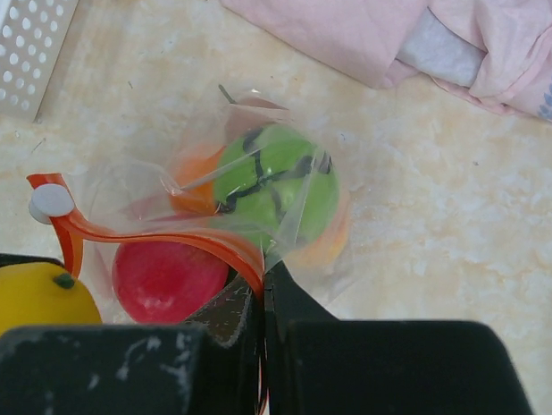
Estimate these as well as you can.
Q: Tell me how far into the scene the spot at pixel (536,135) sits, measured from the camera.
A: Maybe 0.358 m.
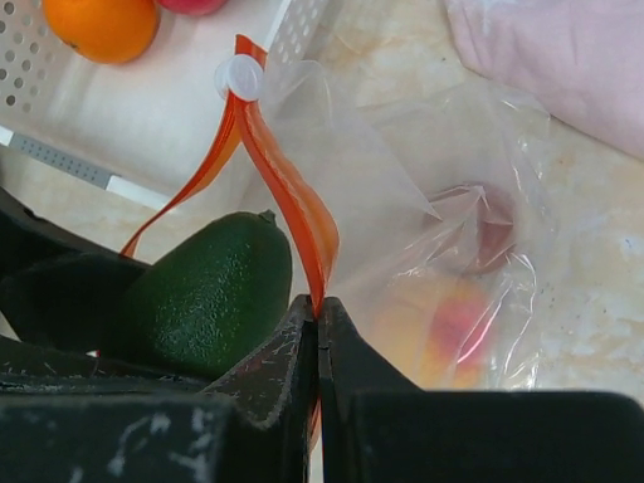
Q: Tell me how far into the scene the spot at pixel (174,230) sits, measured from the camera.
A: Maybe 0.394 m.
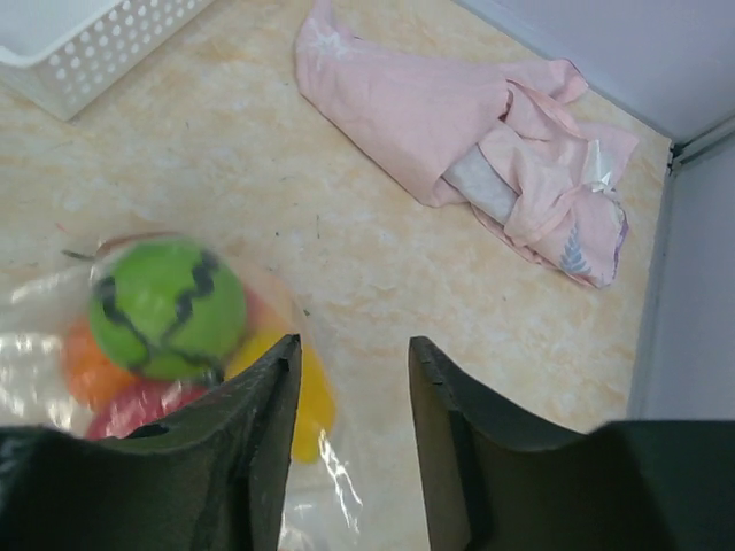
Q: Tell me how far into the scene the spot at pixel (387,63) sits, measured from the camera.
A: Maybe 0.443 m.
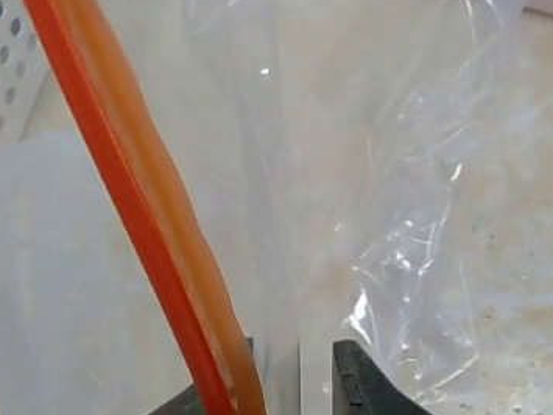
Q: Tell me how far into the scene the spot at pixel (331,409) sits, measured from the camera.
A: Maybe 0.282 m.
